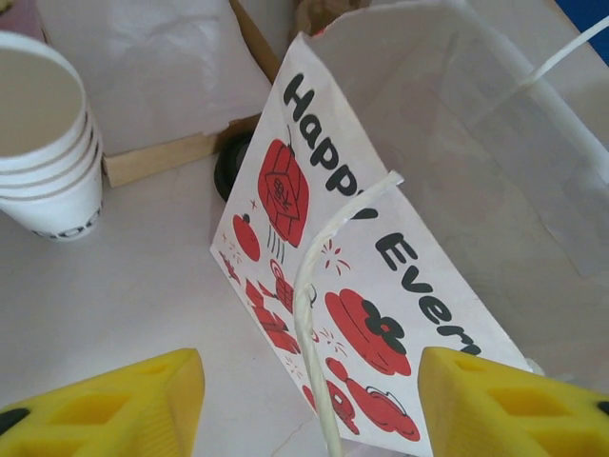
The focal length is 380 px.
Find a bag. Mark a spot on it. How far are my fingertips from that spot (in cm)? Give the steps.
Where the fingertips would meet: at (311, 367), depth ≈ 9.4 cm
Bag: at (432, 88), depth ≈ 23.1 cm
Ahead = object depth - fingertip depth = 23.1 - 9.4 = 13.7 cm
Right of the fingertips ≈ 7.8 cm
Down from the fingertips ≈ -12.2 cm
Distance = √(ahead² + right² + down²) = √(13.7² + 7.8² + (-12.2)²) = 19.9 cm
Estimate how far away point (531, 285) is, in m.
0.241
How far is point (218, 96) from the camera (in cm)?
40.6
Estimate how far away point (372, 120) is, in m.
0.269
